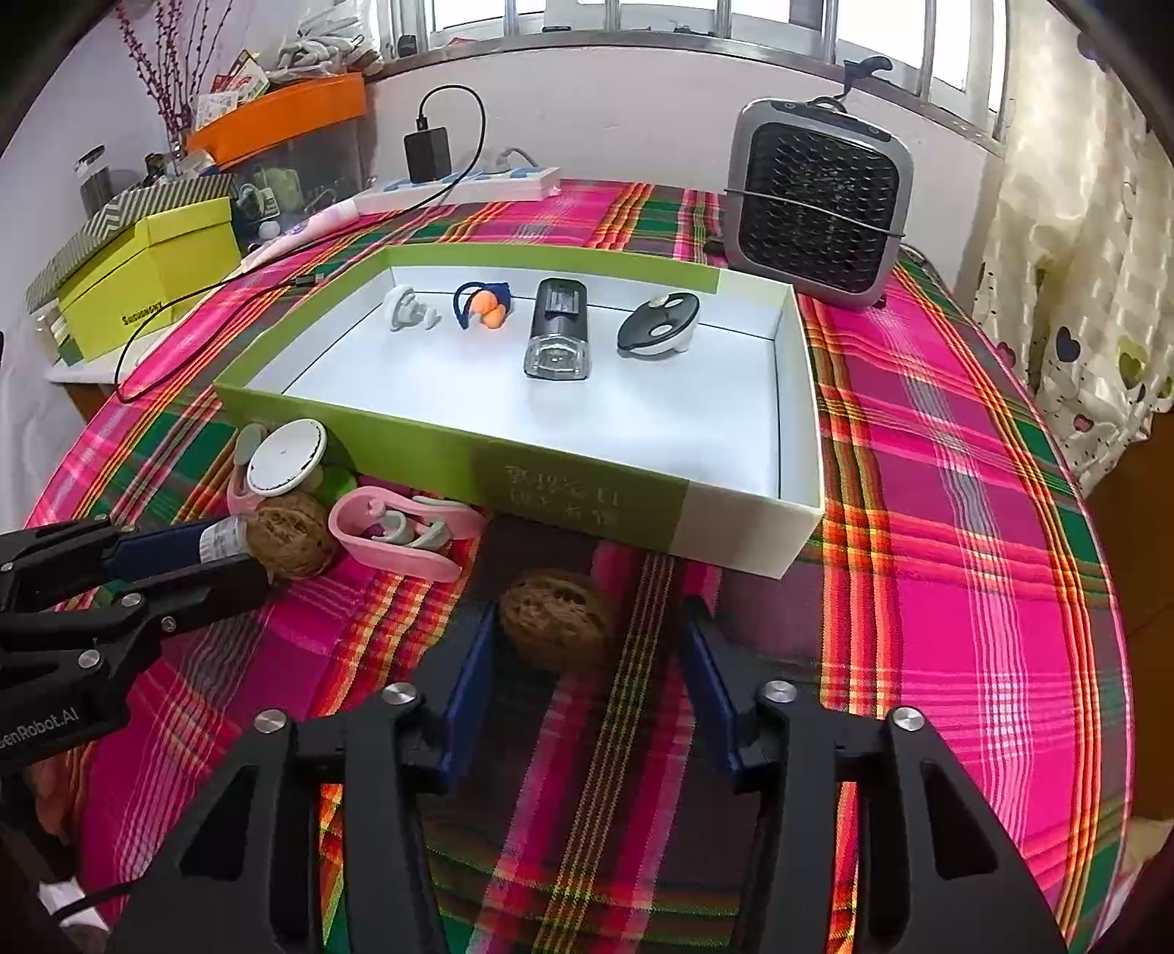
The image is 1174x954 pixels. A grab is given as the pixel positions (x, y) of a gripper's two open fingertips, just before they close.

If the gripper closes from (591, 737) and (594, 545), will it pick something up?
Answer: No

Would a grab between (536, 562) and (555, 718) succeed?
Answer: Yes

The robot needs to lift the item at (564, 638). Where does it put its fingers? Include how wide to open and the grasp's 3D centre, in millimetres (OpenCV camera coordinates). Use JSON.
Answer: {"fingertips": [[462, 616], [658, 640]], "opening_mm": 55, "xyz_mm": [-7, 38, 119]}

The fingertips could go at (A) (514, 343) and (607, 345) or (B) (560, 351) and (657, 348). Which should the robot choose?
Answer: A

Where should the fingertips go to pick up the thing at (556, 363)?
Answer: [[514, 335], [608, 335]]

